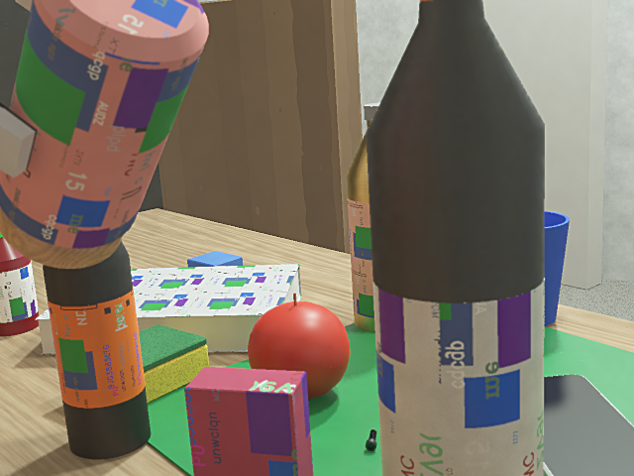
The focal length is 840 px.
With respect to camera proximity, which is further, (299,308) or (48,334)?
(48,334)

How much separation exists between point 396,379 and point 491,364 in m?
0.05

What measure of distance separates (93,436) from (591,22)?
7.565 ft

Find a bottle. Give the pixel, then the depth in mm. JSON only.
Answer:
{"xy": [5, 286], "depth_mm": 844}

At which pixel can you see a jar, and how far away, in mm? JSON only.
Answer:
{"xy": [94, 120], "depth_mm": 313}

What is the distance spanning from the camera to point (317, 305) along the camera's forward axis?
663 mm

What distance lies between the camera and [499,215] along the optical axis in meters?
0.40

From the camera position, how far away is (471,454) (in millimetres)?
424

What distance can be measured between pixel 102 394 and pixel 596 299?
2305 millimetres

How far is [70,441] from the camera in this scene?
60.0cm

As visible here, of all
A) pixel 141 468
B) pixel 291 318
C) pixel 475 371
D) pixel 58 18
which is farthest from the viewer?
pixel 291 318

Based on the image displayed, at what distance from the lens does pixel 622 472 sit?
525mm

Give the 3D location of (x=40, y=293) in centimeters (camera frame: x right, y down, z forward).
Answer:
(-33.2, 6.6, 99.6)

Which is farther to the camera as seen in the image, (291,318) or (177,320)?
(177,320)

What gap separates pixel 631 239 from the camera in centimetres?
276.7

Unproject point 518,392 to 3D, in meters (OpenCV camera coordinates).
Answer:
(0.100, 0.076, 0.422)

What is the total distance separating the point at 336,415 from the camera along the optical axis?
0.64m

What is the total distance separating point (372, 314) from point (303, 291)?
16.4cm

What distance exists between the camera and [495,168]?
0.39 metres
